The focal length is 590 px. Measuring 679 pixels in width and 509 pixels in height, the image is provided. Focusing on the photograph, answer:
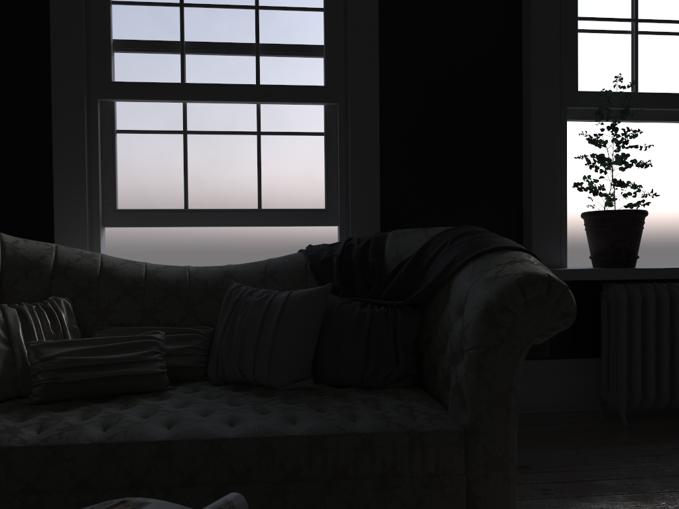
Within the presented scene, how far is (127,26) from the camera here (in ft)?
11.0

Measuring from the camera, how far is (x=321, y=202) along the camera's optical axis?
3539 mm

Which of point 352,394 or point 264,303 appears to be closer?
point 352,394

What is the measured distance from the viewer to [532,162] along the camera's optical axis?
356 centimetres

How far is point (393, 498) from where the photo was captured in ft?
6.35

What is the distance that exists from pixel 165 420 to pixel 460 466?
3.33 ft

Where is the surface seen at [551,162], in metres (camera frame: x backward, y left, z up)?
(-3.57, -1.29, 0.63)

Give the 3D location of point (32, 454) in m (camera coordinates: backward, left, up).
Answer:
(-1.84, 0.96, -0.59)

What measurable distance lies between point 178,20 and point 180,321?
1.78 m

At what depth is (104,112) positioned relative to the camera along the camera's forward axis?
337 centimetres

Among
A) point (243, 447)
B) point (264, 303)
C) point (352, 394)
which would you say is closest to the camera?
point (243, 447)

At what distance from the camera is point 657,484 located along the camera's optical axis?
8.36ft

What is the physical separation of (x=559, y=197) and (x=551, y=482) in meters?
1.74

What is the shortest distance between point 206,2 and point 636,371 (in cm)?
327

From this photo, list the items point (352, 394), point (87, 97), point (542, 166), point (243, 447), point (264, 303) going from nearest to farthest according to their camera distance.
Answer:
point (243, 447) < point (352, 394) < point (264, 303) < point (87, 97) < point (542, 166)

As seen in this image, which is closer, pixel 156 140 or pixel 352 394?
pixel 352 394

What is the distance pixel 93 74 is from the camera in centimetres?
331

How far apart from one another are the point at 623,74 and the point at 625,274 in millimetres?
1265

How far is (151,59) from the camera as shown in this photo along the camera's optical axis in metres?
3.36

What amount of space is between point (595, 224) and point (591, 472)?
4.92ft

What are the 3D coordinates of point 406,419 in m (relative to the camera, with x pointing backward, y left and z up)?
(-2.03, -0.23, -0.53)

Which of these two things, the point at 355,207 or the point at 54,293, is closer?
the point at 54,293

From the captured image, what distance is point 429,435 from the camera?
6.43ft
